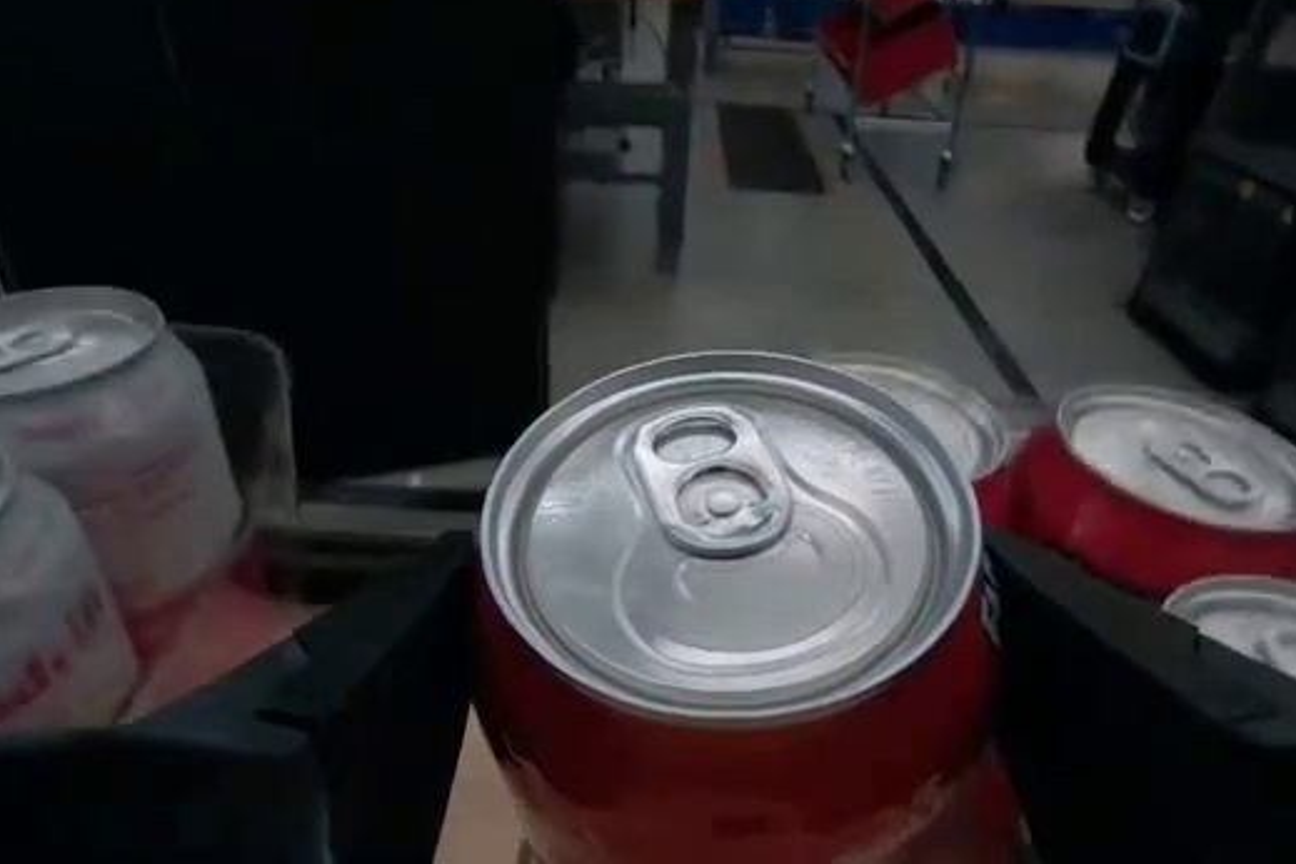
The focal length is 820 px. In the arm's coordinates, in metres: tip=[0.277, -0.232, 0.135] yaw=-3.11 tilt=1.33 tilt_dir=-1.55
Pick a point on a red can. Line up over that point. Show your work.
Red can: at (737, 620)
Spot straight below the gripper: (712, 558)
Offset right in the image: about -0.001 m
Offset up in the image: about -0.024 m
Image right, in the arm's axes = (cos(yaw), sin(yaw)) = (cos(-3.11), sin(-3.11)) = (-1.000, -0.032)
Image up, in the arm's axes = (-sin(yaw), cos(yaw)) = (0.032, -1.000)
Move = offset right * image right + offset up * image up = -0.001 * (-1.000, -0.032) + (-0.024) * (0.032, -1.000) = (0.000, 0.024) m
New position = tip + move = (0.277, -0.232) + (0.000, 0.024) = (0.277, -0.208) m
Length of the move = sqrt(0.000^2 + 0.024^2) = 0.024 m
Lined up to begin with (within 0.02 m)? 0.024 >= 0.02, so no
